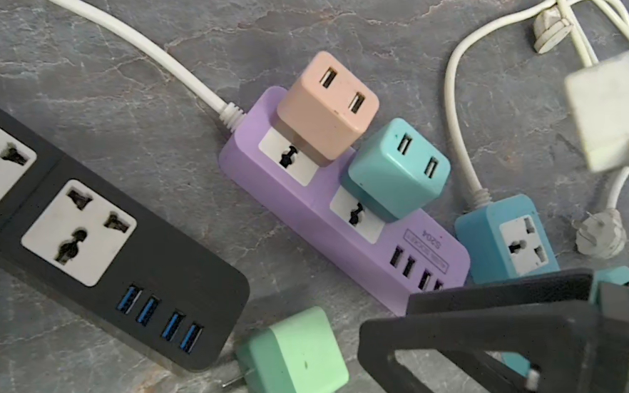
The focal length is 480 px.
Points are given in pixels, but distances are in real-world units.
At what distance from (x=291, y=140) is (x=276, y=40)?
9.3 cm

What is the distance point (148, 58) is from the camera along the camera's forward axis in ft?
0.92

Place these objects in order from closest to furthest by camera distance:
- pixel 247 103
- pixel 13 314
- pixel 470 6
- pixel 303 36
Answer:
1. pixel 13 314
2. pixel 247 103
3. pixel 303 36
4. pixel 470 6

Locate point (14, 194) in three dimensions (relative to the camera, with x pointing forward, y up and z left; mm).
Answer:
(201, 1, 126)

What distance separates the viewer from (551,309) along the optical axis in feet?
0.46

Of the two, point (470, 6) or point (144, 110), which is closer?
point (144, 110)

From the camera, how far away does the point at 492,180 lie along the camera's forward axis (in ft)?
1.23

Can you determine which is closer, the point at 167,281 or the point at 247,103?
the point at 167,281

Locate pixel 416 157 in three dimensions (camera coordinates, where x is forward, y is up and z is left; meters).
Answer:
(0.245, 0.018, -0.052)

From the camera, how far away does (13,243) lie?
195mm

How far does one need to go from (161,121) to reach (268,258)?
0.312 ft

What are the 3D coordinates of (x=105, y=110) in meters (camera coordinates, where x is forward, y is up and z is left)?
(0.261, 0.043, 0.113)

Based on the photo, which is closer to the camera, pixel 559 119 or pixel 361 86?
pixel 361 86

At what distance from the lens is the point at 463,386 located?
30.5cm

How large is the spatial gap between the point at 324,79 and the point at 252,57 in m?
0.09

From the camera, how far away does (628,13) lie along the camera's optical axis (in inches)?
22.05

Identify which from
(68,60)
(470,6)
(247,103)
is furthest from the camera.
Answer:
(470,6)

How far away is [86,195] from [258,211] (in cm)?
9.8

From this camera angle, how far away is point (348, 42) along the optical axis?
0.35 meters

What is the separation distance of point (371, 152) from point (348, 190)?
0.116ft

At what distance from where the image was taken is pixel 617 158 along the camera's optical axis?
147 mm

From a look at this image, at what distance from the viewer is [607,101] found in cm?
14.7

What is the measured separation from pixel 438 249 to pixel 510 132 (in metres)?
0.16
